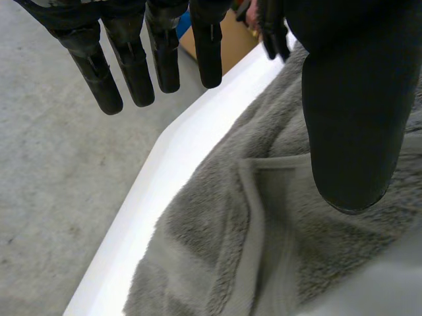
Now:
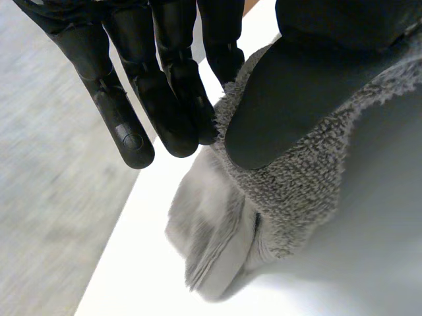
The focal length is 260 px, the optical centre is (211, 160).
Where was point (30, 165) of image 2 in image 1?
out of view
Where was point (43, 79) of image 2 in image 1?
[12, 131]
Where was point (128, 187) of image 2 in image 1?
[94, 246]
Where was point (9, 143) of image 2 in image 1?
out of view
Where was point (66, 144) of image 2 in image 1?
[30, 201]
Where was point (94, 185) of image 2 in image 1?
[56, 246]
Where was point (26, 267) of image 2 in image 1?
out of view
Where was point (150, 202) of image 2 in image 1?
[111, 272]
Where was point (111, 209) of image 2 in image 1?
[72, 272]
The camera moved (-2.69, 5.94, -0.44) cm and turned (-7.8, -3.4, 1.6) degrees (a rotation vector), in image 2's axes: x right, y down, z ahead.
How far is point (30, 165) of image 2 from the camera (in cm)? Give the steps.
Same point in image 1: out of view, so can't triangulate
Depth ≈ 55.5 cm
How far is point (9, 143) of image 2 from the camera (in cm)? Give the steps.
Same point in image 1: out of view, so can't triangulate
Depth ≈ 54.5 cm
